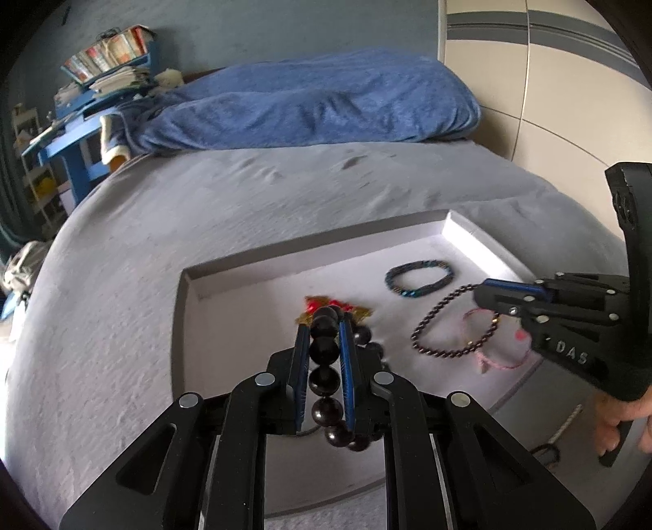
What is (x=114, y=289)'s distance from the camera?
0.215m

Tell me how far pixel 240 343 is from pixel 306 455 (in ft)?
0.314

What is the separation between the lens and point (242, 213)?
0.332m

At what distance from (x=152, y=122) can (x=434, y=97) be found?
95.3cm

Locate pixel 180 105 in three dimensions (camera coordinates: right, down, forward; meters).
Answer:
(-0.496, -0.557, 0.613)

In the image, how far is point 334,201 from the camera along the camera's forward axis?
357 mm

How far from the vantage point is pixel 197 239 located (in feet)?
0.936

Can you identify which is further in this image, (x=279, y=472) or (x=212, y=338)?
(x=212, y=338)

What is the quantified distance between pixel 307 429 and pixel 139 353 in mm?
152

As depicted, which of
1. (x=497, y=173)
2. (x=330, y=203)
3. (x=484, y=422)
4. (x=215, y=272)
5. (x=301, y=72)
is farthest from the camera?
(x=301, y=72)

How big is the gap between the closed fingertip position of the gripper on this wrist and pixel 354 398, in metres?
0.062

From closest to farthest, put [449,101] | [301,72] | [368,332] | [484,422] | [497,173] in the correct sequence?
[484,422]
[368,332]
[497,173]
[449,101]
[301,72]

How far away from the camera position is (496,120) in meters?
1.060

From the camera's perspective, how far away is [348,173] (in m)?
0.437

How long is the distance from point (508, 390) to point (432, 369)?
68 mm

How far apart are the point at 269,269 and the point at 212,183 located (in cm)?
31.3

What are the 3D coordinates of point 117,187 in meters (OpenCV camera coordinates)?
(-0.489, -0.192, 0.412)

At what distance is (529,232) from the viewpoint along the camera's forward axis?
0.304m

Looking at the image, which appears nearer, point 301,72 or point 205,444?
point 205,444

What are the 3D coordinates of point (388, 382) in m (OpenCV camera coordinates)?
(0.020, 0.036, 0.073)

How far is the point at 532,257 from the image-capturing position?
0.256 meters

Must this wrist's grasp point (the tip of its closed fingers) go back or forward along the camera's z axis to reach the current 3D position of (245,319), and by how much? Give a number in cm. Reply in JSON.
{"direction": "forward", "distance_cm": 6.3}

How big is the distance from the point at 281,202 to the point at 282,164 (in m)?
0.191

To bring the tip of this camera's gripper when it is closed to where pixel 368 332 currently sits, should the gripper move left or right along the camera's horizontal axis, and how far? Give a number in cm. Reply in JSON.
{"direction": "right", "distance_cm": 2.9}

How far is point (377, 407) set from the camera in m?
0.067

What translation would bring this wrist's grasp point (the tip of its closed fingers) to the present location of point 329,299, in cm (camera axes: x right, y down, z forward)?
(0.3, -0.9, 7.7)

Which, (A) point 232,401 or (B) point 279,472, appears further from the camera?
(B) point 279,472
